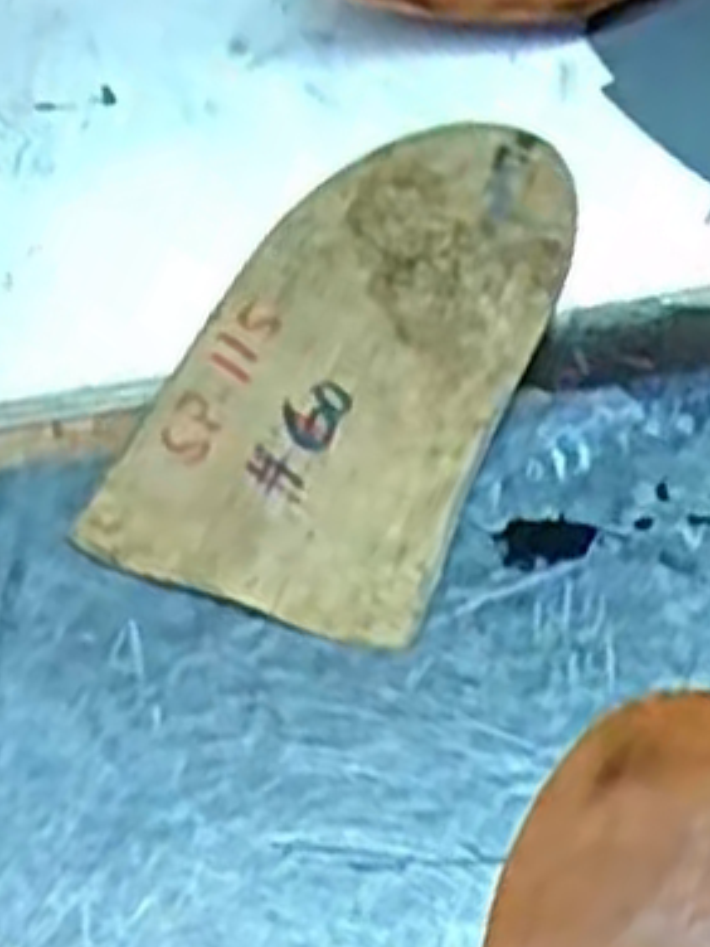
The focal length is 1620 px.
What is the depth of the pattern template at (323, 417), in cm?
71.8
